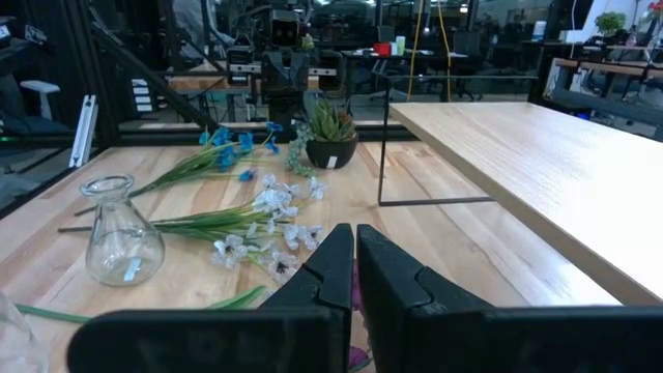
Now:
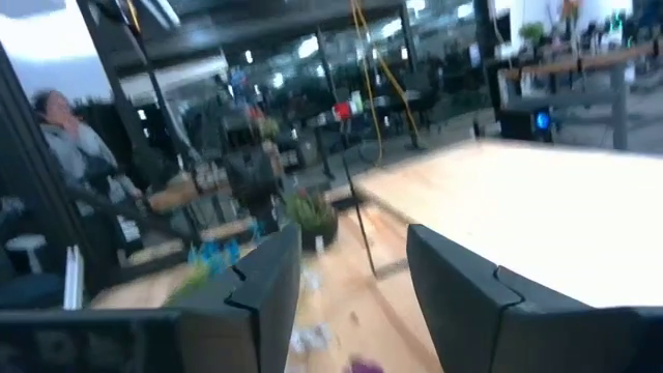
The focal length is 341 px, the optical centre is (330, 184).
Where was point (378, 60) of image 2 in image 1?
[435, 7]
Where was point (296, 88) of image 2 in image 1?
[341, 12]
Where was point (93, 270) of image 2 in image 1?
[106, 124]
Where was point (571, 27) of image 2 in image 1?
[654, 30]
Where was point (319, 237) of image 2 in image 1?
[334, 158]
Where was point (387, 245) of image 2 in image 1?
[399, 183]
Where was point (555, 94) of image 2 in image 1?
[604, 99]
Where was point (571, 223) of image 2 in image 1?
[622, 188]
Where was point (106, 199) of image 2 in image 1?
[131, 55]
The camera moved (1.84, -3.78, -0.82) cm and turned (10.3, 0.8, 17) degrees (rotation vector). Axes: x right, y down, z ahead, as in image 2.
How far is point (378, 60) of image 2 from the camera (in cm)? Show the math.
Match in image 1: (435, 7)
Lens distortion: small
Without the rotation = (435, 7) rotated by (-10.3, -0.8, -17) degrees = (379, 59)
Parallax in x = 379 - 378 = 1 px, too small to triangulate
Estimated depth: about 442.0 cm
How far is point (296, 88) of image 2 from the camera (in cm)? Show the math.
Match in image 1: (341, 12)
Lens distortion: small
Without the rotation = (341, 12) rotated by (-10.3, -0.8, -17) degrees = (297, 87)
Parallax in x = 297 - 296 = 1 px, too small to triangulate
Estimated depth: about 428.6 cm
